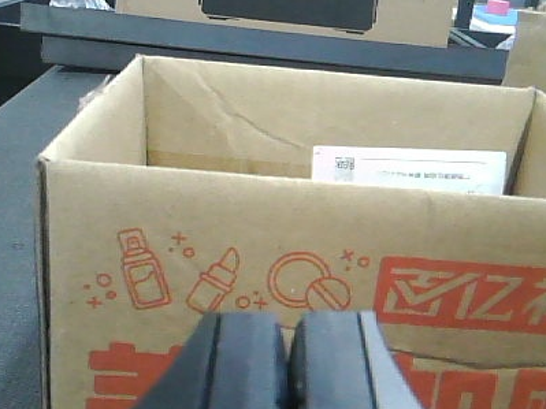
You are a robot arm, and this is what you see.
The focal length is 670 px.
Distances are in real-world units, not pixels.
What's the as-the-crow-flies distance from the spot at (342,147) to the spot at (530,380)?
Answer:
Straight-line distance, the spot at (342,147) to the spot at (530,380): 0.156 m.
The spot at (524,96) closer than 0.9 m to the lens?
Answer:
Yes.
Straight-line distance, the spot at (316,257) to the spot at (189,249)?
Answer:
The vector from the spot at (316,257) to the spot at (189,249) has a length of 0.042 m.
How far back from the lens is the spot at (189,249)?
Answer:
The distance between the lens and the spot at (189,249) is 0.219 m.
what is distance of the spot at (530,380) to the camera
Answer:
The spot at (530,380) lies at roughly 0.238 m from the camera.
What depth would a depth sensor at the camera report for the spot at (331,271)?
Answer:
The z-distance from the camera to the spot at (331,271) is 0.224 m.
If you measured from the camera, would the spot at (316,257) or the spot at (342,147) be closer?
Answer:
When the spot at (316,257) and the spot at (342,147) are compared by distance to the camera, the closer is the spot at (316,257).
